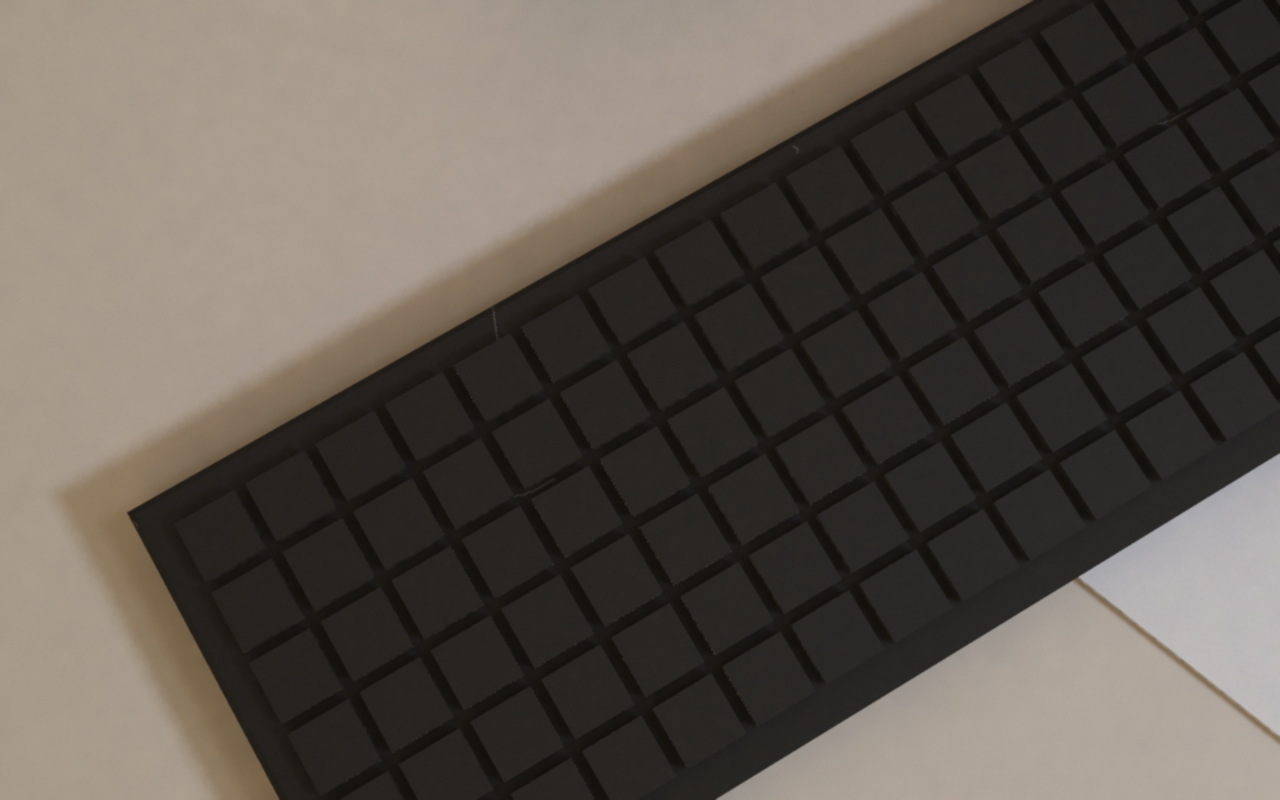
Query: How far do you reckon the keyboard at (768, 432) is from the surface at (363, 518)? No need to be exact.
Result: Around 10 cm.
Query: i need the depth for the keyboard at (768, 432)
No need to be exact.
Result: Around 37 cm.
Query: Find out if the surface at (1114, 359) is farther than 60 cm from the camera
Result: No.
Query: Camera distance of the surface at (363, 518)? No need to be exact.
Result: Around 37 cm.
